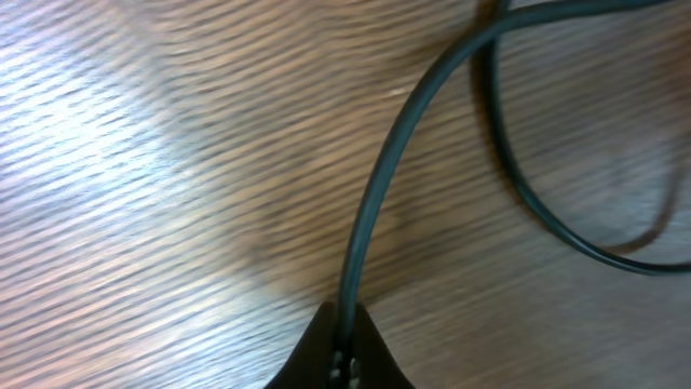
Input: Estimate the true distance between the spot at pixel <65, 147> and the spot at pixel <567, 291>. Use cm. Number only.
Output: 14.6
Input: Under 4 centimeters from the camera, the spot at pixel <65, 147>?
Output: Nope
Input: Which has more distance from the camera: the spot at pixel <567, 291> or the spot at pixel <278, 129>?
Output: spot at pixel <567, 291>
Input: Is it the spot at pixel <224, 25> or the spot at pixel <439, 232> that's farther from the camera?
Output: spot at pixel <439, 232>
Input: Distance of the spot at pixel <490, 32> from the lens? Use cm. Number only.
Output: 8.2
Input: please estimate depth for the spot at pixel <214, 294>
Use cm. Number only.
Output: 9.7
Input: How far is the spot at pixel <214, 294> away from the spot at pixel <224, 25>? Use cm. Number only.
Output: 6.9
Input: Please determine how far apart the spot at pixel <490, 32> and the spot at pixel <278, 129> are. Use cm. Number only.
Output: 5.6
